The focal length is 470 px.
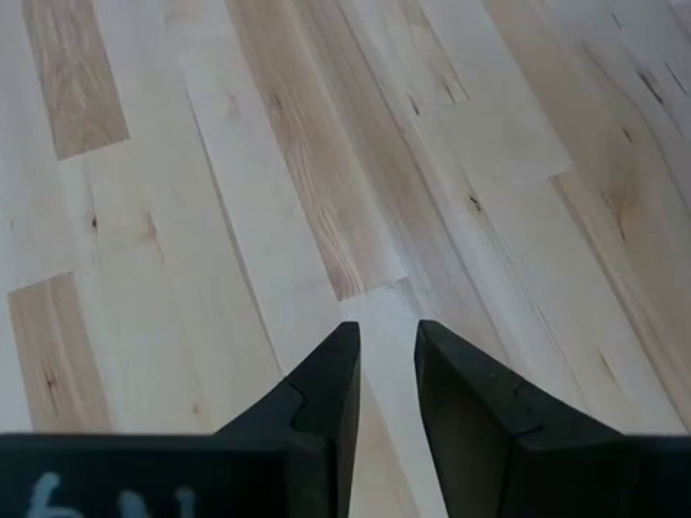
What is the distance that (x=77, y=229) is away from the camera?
0.917ft

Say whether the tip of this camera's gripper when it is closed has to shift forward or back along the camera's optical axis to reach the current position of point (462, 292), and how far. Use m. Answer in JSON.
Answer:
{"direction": "forward", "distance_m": 0.165}

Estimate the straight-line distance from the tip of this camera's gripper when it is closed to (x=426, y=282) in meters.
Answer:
0.17

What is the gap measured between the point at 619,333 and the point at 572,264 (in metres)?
0.05

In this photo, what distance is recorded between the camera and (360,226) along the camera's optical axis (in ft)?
0.93

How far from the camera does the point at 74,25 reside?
324mm

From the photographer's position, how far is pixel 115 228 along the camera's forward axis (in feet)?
0.92

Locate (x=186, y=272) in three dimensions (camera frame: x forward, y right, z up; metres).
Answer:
(0.274, -0.093, -0.008)

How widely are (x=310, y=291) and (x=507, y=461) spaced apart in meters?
0.21

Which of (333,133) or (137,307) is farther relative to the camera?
(333,133)

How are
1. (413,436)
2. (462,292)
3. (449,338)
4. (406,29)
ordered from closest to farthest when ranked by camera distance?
(449,338) → (413,436) → (462,292) → (406,29)

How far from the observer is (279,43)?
12.72 inches

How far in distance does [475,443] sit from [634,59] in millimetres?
354

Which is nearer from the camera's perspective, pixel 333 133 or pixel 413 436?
pixel 413 436

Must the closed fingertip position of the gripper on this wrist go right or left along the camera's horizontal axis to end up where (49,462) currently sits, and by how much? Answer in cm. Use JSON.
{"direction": "left", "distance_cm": 3.3}

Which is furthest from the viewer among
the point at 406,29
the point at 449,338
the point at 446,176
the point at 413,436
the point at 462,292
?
the point at 406,29

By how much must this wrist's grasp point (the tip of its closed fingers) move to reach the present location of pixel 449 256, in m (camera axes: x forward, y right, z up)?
(0.172, 0.051, 0.021)

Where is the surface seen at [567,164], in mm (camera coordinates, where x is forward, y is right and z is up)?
(300, 143, 61)

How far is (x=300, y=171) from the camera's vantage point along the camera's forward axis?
295 mm

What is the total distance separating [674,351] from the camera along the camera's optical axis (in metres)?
0.27

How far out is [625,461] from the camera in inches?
1.63

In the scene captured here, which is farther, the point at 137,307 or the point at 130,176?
the point at 130,176

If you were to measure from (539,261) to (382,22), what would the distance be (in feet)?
0.65

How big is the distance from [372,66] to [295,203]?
0.369ft

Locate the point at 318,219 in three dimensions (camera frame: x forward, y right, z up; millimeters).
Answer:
(285, -16, 24)

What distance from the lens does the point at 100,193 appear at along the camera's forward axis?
28.7cm

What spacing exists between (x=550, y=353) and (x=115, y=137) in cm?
29.6
